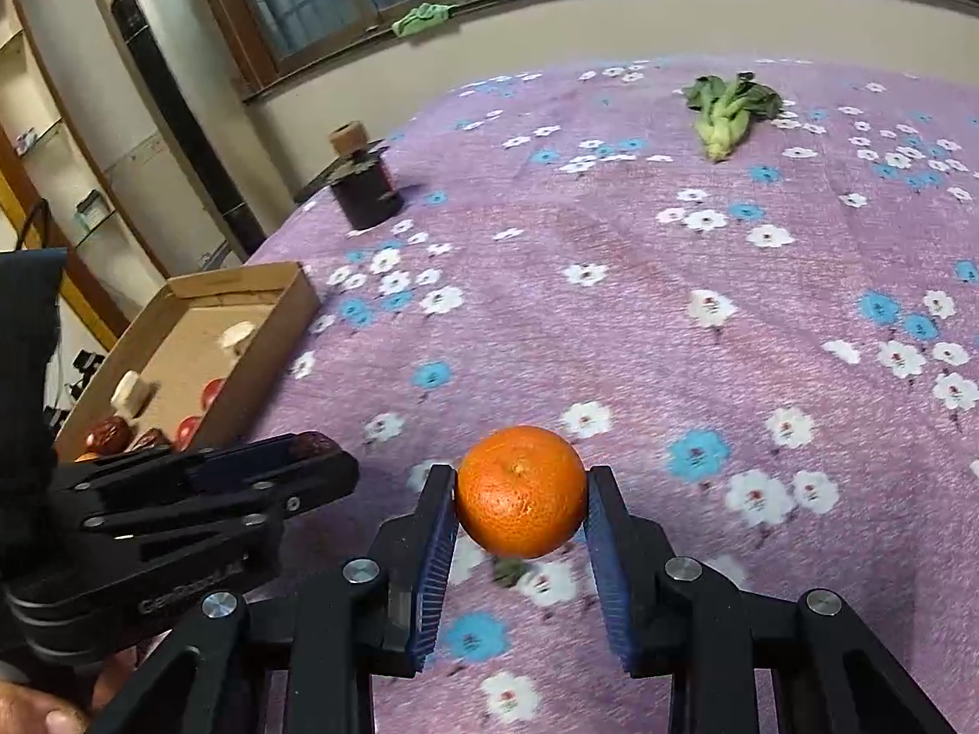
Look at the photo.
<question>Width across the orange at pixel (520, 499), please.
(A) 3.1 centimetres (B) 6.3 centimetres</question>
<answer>A</answer>
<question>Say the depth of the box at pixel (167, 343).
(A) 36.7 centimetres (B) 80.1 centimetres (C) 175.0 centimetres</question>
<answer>A</answer>
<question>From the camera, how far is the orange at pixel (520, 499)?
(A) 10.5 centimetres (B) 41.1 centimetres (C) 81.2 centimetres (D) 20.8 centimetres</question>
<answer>A</answer>
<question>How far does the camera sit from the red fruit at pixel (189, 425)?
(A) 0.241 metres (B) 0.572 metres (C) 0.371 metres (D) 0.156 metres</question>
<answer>A</answer>
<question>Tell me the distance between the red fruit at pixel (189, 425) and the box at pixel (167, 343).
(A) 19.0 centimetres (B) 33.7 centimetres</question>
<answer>A</answer>
